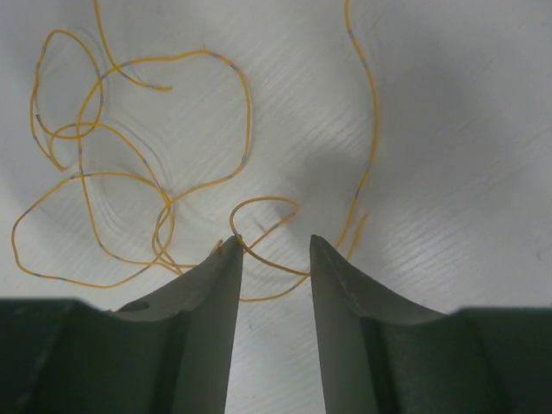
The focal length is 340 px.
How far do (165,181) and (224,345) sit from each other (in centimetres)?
12.1

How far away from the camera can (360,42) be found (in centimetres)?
16.0

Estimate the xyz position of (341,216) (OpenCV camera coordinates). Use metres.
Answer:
(0.035, 0.005, 0.181)

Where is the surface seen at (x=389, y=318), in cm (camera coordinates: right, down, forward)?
(2.2, 2.2, 6.5)

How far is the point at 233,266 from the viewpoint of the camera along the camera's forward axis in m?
0.124

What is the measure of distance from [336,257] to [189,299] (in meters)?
0.055

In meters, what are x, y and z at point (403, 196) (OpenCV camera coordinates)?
(0.065, -0.006, 0.171)

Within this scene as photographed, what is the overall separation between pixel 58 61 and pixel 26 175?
7.9cm

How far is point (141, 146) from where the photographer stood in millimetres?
199

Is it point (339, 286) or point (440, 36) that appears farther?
point (440, 36)

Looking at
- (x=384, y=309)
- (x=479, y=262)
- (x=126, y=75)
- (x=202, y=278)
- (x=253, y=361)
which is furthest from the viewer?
(x=253, y=361)

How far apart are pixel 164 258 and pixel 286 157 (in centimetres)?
10.1

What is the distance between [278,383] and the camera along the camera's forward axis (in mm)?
214

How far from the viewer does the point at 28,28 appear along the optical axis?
19.8cm

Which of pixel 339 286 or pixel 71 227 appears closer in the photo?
pixel 339 286

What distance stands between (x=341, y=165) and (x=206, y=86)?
84 millimetres

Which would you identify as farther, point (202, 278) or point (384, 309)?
point (202, 278)

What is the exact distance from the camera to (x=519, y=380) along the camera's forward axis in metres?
0.029

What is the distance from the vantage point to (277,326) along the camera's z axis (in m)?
0.205

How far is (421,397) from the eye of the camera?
0.043 metres

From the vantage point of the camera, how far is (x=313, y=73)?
168 millimetres

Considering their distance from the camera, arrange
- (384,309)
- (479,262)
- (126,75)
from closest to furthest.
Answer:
(384,309) < (479,262) < (126,75)

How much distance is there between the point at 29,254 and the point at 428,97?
10.81 inches
